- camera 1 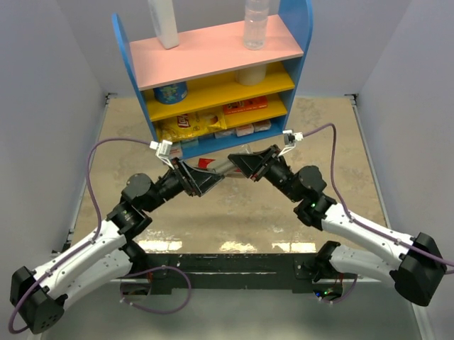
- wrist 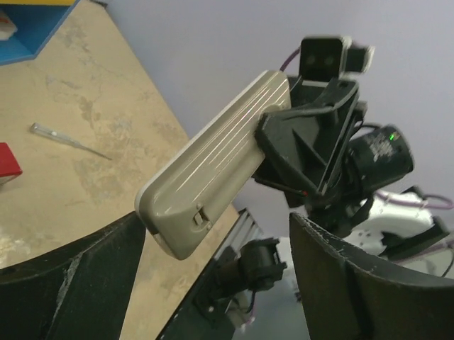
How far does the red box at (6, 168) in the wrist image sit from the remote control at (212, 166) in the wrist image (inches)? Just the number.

11.8

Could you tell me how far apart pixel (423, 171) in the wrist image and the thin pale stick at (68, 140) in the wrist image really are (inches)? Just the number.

30.5

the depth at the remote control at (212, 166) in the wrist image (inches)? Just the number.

5.4

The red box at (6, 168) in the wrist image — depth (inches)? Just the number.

12.2

